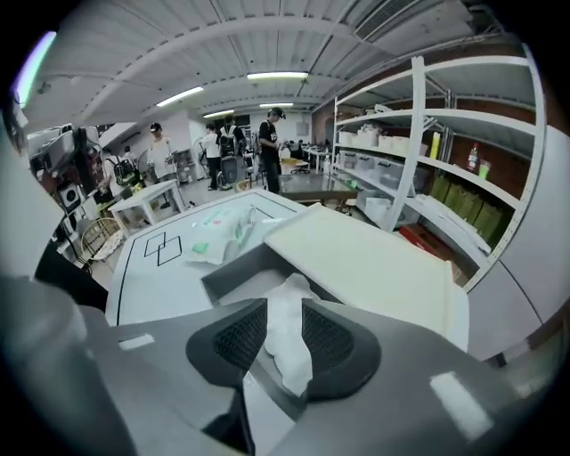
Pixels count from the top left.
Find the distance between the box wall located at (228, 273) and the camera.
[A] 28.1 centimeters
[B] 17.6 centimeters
[B] 17.6 centimeters
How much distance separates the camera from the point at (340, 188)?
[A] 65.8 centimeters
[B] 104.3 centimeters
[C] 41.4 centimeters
[B] 104.3 centimeters
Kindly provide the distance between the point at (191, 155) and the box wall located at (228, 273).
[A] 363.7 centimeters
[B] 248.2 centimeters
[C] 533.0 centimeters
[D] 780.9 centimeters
[C] 533.0 centimeters
